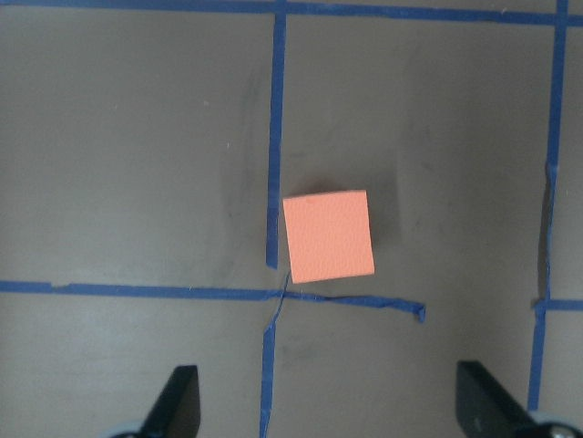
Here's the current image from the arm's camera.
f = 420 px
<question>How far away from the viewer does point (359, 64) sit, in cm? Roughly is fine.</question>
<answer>35</answer>
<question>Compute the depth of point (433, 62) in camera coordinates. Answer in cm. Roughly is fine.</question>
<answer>35</answer>
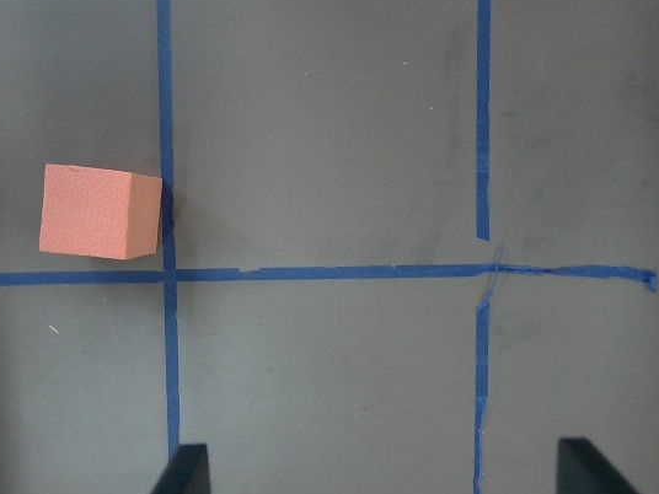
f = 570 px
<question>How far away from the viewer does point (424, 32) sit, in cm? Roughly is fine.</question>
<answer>42</answer>
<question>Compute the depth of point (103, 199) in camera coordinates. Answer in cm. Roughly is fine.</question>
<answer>38</answer>
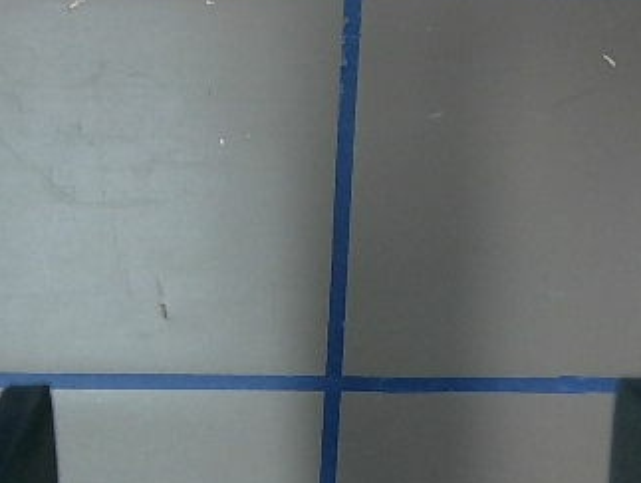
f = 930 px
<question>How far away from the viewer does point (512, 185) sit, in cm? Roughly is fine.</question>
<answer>54</answer>
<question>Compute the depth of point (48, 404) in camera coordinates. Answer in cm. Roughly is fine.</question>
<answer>14</answer>
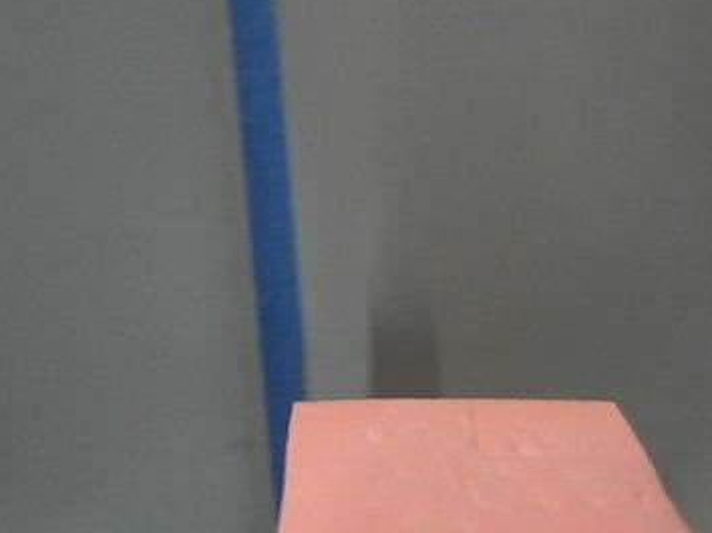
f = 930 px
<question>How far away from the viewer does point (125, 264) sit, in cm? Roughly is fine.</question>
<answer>20</answer>
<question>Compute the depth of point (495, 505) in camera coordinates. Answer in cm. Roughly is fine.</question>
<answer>13</answer>
